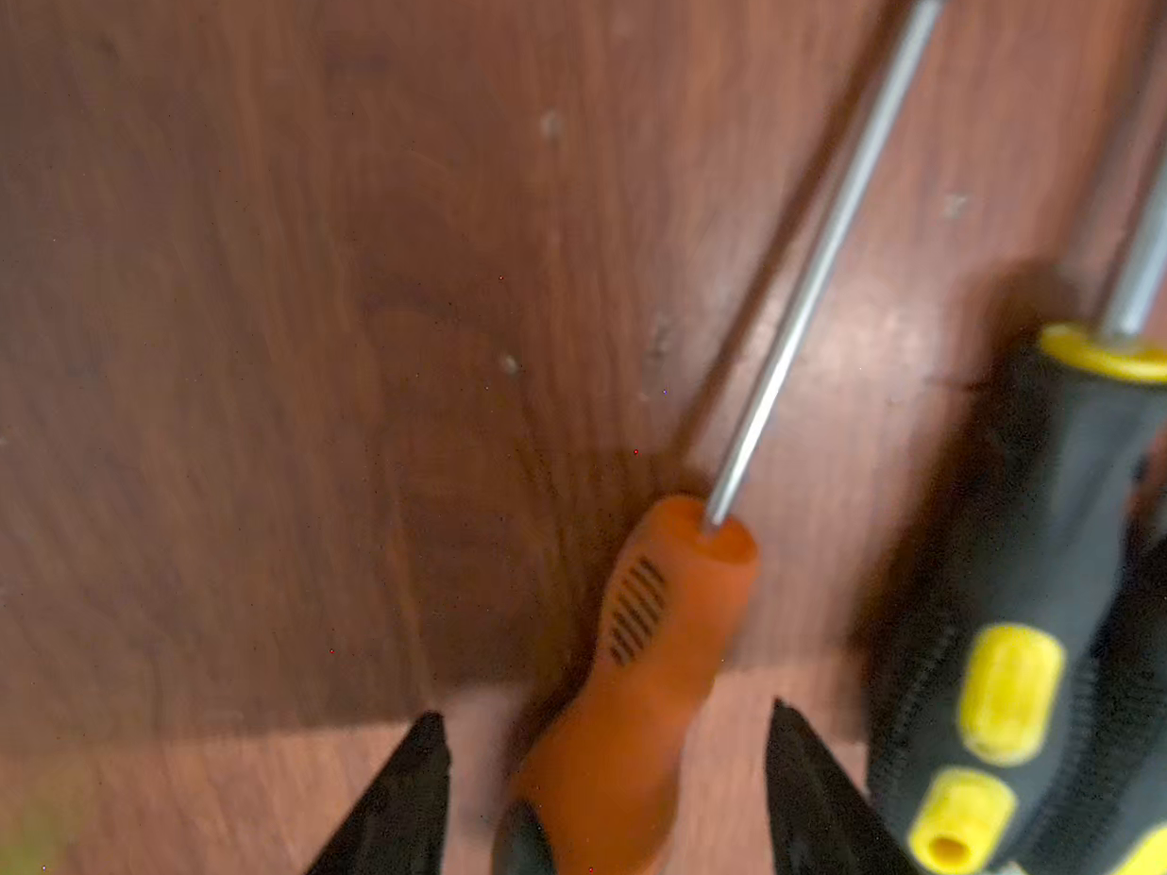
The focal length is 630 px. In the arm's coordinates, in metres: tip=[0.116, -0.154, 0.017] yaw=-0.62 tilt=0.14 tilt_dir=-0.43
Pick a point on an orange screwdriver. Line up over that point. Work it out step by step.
Orange screwdriver: at (651, 651)
Where the gripper would land: (616, 721)
Gap right in the image ≈ 0.004 m
Gap up in the image ≈ 0.017 m
Image right, in the arm's axes = (cos(yaw), sin(yaw)) = (cos(-0.62), sin(-0.62)) = (0.814, -0.581)
Image up, in the arm's axes = (-sin(yaw), cos(yaw)) = (0.581, 0.814)
Move = gap right * image right + gap up * image up = 0.004 * (0.814, -0.581) + 0.017 * (0.581, 0.814) = (0.013, 0.012) m
New position = tip + move = (0.116, -0.154) + (0.013, 0.012) = (0.129, -0.142) m
Distance to move = sqrt(0.013^2 + 0.012^2) = 0.018 m
Lined up to begin with (within 0.02 m)? 0.018 < 0.02, so yes
